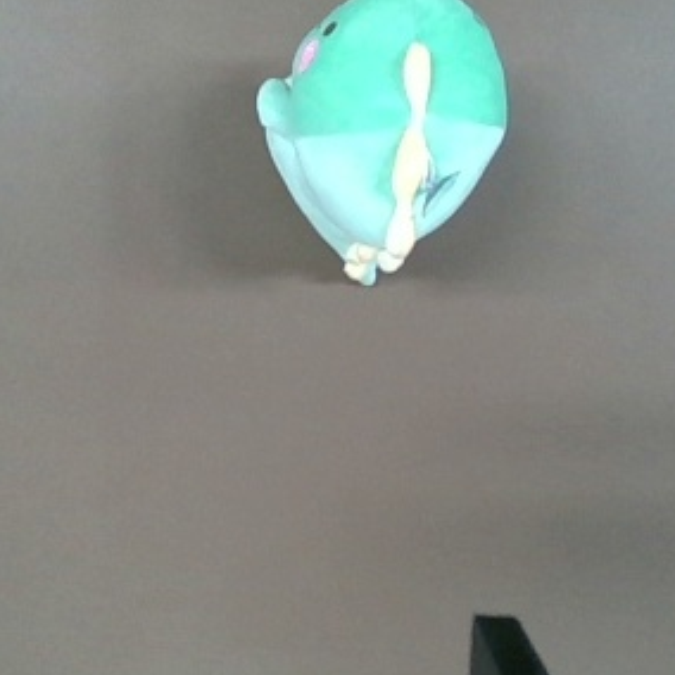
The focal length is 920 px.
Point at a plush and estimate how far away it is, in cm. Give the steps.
Location: (383, 122)
Edge pixels: (304, 37), (466, 198)
Span in pixels = sqrt((466 - 304)**2 + (198 - 37)**2) = 228 px
Physical span ~ 10.8 cm
Distance = focal length * physical span / span in pixels = 920 * 10.8 / 228 = 43.6 cm
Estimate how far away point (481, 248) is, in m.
0.595
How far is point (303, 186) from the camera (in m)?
0.515
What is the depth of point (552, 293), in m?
0.599
